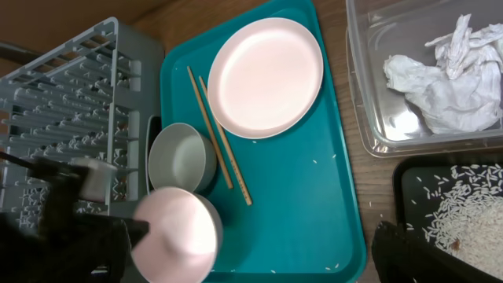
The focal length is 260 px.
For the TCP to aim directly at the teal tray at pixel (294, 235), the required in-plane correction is 0.059 metres right and 0.186 metres down.
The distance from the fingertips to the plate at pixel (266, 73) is 0.331 metres.
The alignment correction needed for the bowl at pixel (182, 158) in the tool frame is 0.118 metres left and 0.143 metres down.
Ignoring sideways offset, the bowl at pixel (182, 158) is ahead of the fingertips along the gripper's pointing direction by 0.321 metres.
